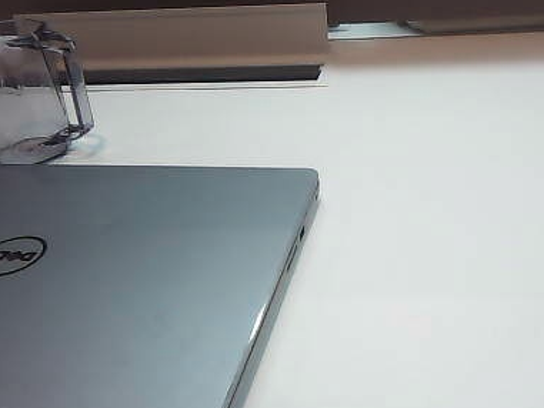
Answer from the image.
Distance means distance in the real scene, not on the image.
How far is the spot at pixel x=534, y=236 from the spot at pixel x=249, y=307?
182 millimetres
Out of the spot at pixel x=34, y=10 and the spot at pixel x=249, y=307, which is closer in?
the spot at pixel x=249, y=307
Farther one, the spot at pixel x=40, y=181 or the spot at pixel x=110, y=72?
the spot at pixel x=110, y=72
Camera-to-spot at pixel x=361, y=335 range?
328 millimetres
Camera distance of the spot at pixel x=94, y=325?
337 millimetres
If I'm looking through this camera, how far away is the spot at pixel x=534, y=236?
383 millimetres
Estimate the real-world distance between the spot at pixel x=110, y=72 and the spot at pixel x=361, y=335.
533 millimetres
